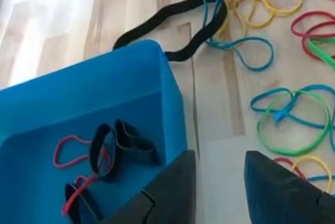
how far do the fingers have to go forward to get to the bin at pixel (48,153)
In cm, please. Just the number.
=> 21.4
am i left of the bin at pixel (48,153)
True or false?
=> False.
